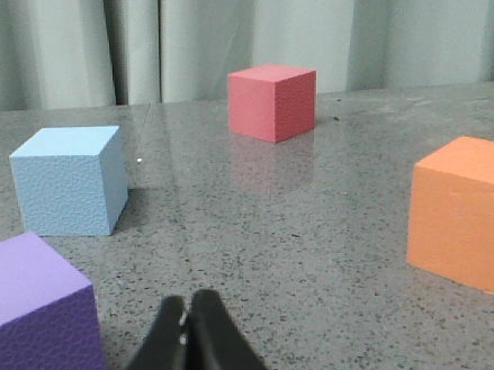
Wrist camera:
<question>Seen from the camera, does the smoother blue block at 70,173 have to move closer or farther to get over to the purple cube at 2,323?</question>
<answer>closer</answer>
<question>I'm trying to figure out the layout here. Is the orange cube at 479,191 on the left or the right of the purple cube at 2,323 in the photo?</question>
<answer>right</answer>
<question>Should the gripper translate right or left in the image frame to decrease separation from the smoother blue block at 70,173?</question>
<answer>left</answer>
